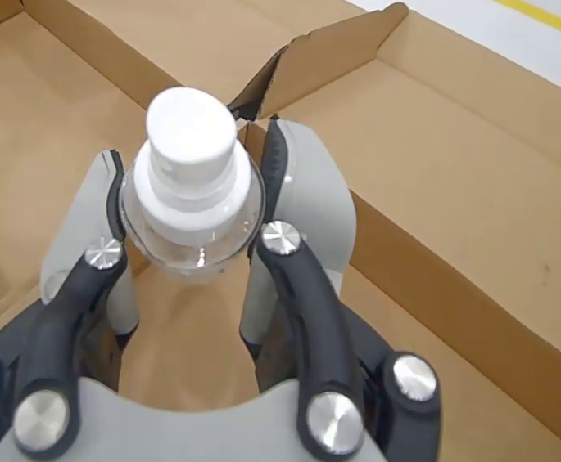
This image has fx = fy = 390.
Q1. depth from camera for the small spray bottle seen at column 191, row 195
In mm, please.
A1. about 83 mm

Q2. Find the distance between the spot at column 291, row 17 and the camera. In mm, please.
A2. about 420 mm

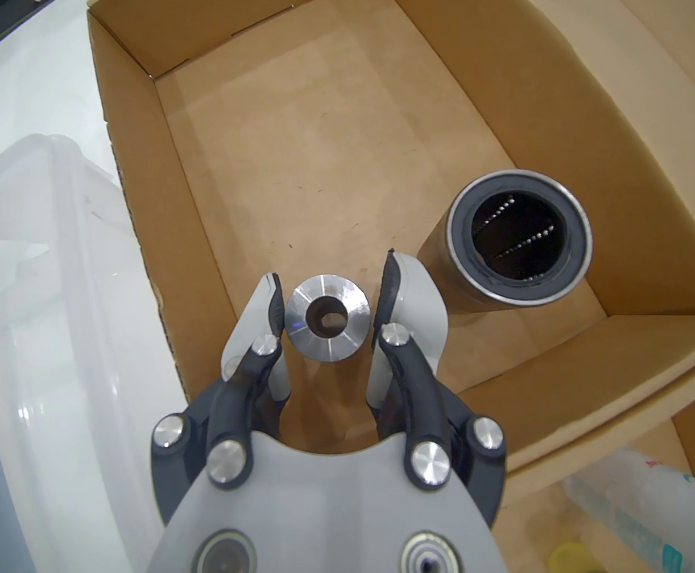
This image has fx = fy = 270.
Q3. depth from camera for the spot at column 351, row 43
In mm, please.
A3. about 190 mm

Q4. Find the distance between the linear bearing seen at column 518, row 241 and the camera. In mm, please.
A4. about 118 mm

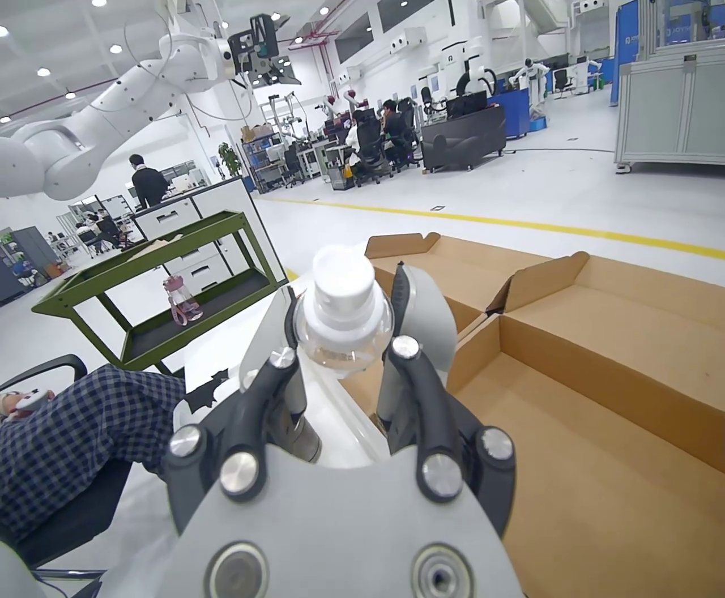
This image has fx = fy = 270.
Q5. depth from camera for the bottle seen at column 343, row 332
In mm, please.
A5. about 91 mm

Q6. Find the distance between the spot at column 244, row 500 and the camera. In mm, please.
A6. about 53 mm

